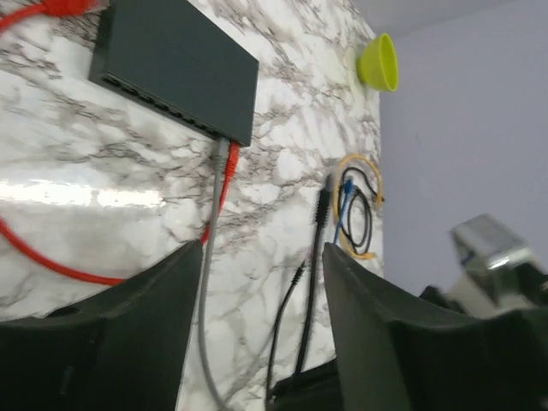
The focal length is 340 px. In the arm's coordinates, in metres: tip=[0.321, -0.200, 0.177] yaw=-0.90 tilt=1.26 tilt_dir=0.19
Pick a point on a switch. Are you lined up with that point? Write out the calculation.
Switch: at (175, 60)
Going straight down, the gripper lands at: (88, 253)
Gap right in the image: about 0.043 m
Gap up in the image: about 0.159 m
Image right, in the arm's axes = (cos(yaw), sin(yaw)) = (cos(-0.90), sin(-0.90)) = (0.622, -0.783)
Image up, in the arm's axes = (-sin(yaw), cos(yaw)) = (0.783, 0.622)
Move = gap right * image right + gap up * image up = 0.043 * (0.622, -0.783) + 0.159 * (0.783, 0.622) = (0.151, 0.065) m
Goal = tip + move = (0.321, -0.200) + (0.151, 0.065) = (0.472, -0.135) m
Length of the move = sqrt(0.151^2 + 0.065^2) = 0.164 m
Lined up (within 0.02 m)? 0.164 >= 0.02, so no
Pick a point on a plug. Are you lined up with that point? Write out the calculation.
Plug: at (224, 153)
Going straight down, the gripper lands at: (88, 253)
Gap right in the image: about 0.115 m
Gap up in the image: about 0.098 m
Image right, in the arm's axes = (cos(yaw), sin(yaw)) = (cos(-0.90), sin(-0.90)) = (0.622, -0.783)
Image up, in the arm's axes = (-sin(yaw), cos(yaw)) = (0.783, 0.622)
Move = gap right * image right + gap up * image up = 0.115 * (0.622, -0.783) + 0.098 * (0.783, 0.622) = (0.148, -0.029) m
Goal = tip + move = (0.321, -0.200) + (0.148, -0.029) = (0.469, -0.229) m
Length of the move = sqrt(0.148^2 + (-0.029)^2) = 0.151 m
Lined up (within 0.02 m)? 0.151 >= 0.02, so no
